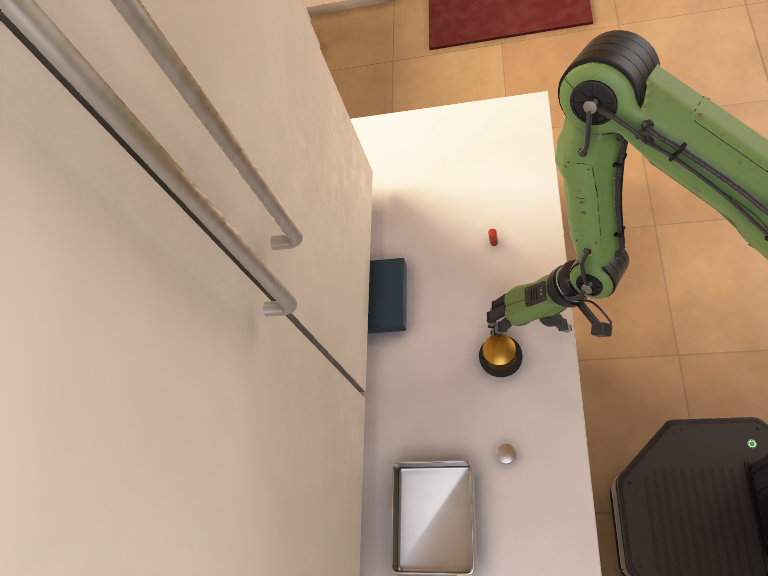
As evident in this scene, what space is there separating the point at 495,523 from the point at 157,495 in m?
0.674

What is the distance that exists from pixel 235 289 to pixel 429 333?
58.8 centimetres

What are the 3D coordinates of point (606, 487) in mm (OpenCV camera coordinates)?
(633, 568, 1847)

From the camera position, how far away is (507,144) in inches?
52.38

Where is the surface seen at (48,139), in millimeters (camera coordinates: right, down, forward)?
(-215, -95, 416)

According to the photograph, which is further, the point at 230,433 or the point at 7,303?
the point at 230,433

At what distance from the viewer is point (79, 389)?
0.426 metres

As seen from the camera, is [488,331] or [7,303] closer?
[7,303]

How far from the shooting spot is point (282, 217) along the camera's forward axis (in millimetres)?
661

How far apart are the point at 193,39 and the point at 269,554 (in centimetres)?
53.0

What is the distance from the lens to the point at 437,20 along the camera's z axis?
273.4cm

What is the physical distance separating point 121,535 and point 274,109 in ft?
1.759

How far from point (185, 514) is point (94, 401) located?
0.152 meters

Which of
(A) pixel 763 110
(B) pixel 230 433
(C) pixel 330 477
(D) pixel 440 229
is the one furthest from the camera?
(A) pixel 763 110

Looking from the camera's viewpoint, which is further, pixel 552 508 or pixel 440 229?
pixel 440 229

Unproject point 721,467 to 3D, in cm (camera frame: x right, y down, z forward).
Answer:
(82.0, 43.6, 157.7)

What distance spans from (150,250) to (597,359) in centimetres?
172.7

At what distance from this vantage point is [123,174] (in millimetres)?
492

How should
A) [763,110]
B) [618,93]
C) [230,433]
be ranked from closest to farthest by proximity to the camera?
[230,433]
[618,93]
[763,110]

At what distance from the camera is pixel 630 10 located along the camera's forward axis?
2539mm

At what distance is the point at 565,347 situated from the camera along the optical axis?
1.127 metres

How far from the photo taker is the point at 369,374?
119.0cm

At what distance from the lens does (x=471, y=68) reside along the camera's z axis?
2603mm
